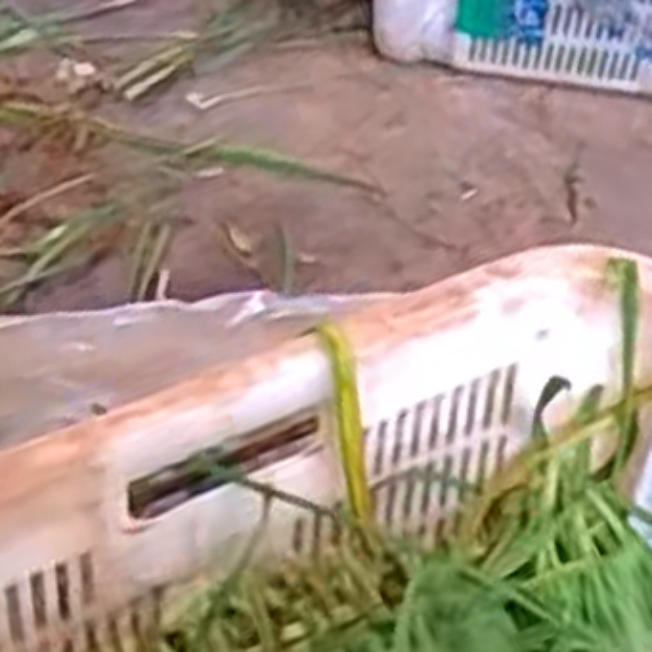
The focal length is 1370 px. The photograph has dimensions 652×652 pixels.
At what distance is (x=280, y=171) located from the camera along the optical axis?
49.90 inches

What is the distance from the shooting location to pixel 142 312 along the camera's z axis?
73.7 cm

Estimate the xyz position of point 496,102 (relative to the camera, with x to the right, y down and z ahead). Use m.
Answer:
(0.175, -0.230, 1.388)

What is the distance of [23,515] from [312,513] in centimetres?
15.7

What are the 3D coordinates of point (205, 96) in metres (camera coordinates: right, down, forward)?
(-0.119, -0.226, 1.339)

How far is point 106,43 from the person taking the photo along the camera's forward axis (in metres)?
1.389

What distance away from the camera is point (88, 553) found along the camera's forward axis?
619 mm

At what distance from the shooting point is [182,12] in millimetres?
1446

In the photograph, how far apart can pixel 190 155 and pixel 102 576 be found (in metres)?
0.686

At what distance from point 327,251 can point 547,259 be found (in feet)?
1.840

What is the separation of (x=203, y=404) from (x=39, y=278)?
580mm

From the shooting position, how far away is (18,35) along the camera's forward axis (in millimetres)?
1376

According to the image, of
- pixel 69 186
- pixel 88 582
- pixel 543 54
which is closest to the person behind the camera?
pixel 88 582

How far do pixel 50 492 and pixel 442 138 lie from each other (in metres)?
0.816

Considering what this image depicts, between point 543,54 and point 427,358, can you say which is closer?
point 427,358

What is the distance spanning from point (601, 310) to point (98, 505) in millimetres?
263

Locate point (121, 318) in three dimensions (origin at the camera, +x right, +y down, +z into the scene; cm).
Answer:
(-10.8, -0.5, 73.6)

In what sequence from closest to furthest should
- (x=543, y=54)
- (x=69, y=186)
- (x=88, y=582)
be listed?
(x=88, y=582)
(x=69, y=186)
(x=543, y=54)

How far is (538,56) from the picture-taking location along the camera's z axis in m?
1.374

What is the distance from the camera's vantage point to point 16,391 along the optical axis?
732 millimetres

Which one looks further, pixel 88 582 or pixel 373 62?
pixel 373 62

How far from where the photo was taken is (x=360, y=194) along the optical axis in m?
1.254
